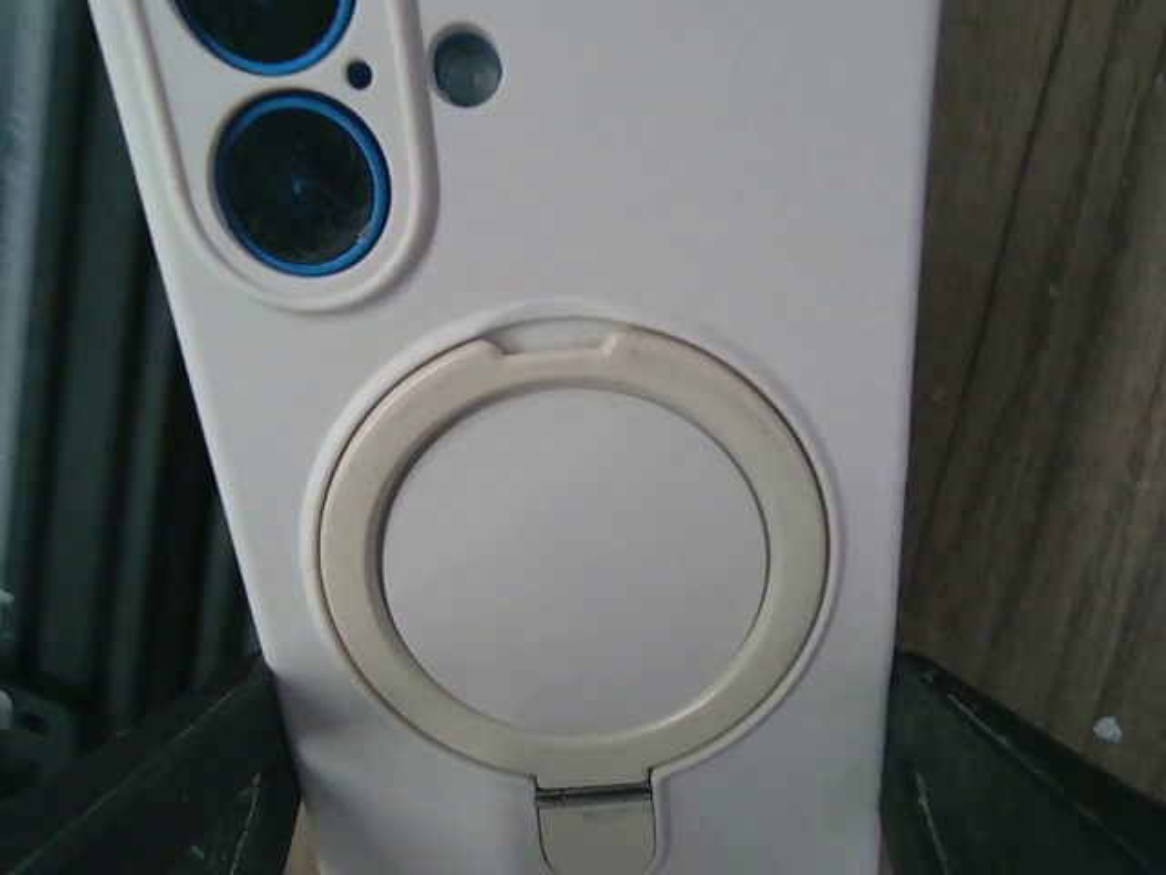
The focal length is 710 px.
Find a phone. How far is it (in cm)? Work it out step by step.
Location: (540, 283)
Edge pixels: (206, 437), (906, 437)
Apparent span = 906 − 206 = 700 px
True span ≈ 7.2 cm
Depth = focal length × true span / apparent span = 710 × 7.2 / 700 = 7.3 cm
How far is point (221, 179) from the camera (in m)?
0.063
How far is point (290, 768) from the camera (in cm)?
8.7
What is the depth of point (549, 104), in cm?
6.1
